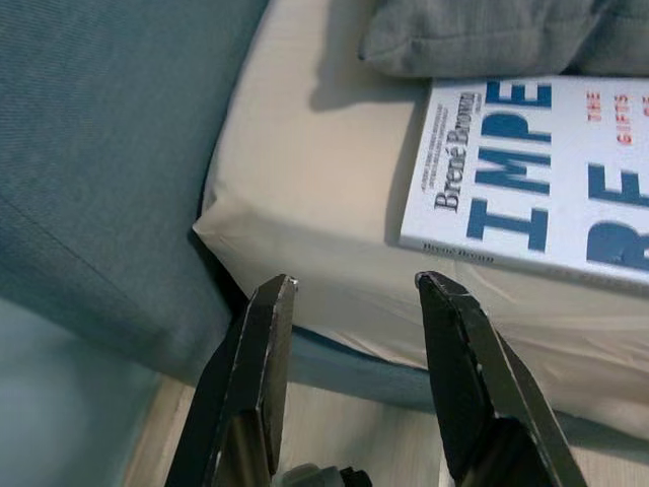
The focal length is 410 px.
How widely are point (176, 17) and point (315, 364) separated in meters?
0.294

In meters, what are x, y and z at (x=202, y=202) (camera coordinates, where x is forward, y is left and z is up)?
(0.285, 0.086, 0.029)

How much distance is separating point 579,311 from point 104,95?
0.256 metres

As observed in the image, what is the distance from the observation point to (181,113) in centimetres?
25.5

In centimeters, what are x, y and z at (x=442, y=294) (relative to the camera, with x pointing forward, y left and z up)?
(9.3, -2.6, -1.1)

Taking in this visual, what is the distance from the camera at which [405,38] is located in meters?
0.225

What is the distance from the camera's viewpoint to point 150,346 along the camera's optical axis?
0.294 meters

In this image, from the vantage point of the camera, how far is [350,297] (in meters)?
0.259

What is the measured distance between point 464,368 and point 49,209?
17.0 centimetres

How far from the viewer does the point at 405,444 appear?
555 mm

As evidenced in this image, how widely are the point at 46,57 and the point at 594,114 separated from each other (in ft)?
0.923

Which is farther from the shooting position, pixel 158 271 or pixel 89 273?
pixel 158 271

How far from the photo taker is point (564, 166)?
231mm

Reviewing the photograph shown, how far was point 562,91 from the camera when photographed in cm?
25.5

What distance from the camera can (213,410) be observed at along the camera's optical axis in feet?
0.224

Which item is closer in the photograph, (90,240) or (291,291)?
(291,291)

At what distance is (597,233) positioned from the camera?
8.36 inches

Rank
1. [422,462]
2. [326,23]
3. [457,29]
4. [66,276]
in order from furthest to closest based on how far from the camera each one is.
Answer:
[422,462]
[326,23]
[457,29]
[66,276]

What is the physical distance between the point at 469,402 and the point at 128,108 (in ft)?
0.667

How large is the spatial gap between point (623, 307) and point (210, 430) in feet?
0.726

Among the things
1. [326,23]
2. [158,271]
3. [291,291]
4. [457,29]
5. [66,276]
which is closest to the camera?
[291,291]

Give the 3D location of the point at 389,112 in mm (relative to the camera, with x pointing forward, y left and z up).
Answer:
(265, -41, 85)

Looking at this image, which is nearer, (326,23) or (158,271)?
(158,271)
